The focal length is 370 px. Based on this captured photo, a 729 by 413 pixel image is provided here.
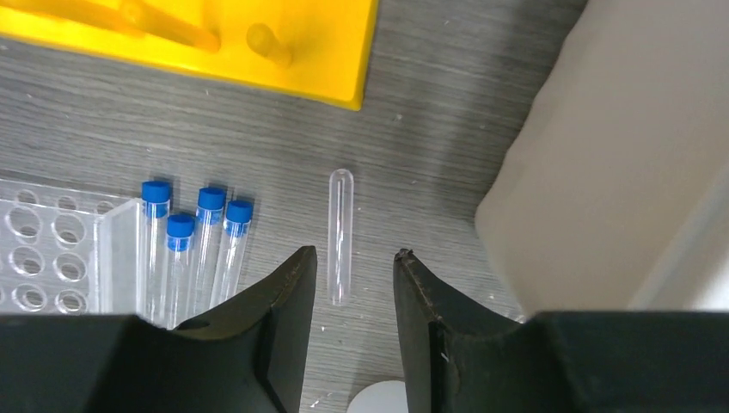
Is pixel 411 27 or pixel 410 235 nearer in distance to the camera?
pixel 411 27

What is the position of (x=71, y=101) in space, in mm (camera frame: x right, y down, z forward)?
(-141, -54, 179)

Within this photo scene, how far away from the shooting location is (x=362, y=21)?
0.538ft

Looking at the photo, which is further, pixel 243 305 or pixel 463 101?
pixel 463 101

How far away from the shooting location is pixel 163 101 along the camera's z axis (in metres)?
0.182

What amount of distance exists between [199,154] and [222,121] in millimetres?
21

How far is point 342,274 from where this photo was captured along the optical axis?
21.6 centimetres

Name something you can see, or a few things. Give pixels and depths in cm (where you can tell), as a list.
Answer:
- beige bin [619,155]
- bare clear tube [341,237]
- blue-capped tubes [198,237]: 20.1 cm

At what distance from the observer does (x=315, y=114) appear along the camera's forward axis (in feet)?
0.619

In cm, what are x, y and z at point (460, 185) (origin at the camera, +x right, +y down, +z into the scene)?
(5.5, -1.4, 20.4)

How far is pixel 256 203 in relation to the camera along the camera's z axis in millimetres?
200

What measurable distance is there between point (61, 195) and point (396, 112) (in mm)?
178

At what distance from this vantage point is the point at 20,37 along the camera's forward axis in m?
0.165

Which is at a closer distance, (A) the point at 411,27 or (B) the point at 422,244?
(A) the point at 411,27

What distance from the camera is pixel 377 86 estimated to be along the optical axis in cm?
18.6

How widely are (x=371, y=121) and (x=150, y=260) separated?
13.9 cm

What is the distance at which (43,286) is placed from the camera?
0.660ft

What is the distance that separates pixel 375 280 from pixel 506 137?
0.355 feet
